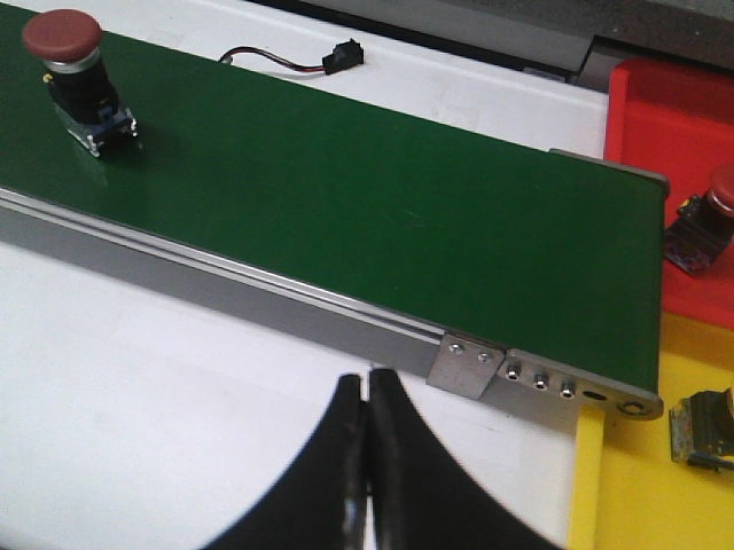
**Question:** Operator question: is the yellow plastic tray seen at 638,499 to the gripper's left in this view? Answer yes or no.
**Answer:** No.

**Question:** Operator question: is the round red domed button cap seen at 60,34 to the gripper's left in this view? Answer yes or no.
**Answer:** Yes.

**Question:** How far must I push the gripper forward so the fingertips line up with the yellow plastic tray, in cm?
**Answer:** 15.5

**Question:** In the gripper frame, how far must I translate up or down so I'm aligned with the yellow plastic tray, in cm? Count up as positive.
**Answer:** -16.5

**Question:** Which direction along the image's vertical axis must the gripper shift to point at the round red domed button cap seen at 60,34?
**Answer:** up

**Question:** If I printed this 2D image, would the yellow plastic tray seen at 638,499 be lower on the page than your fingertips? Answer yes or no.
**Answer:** Yes.

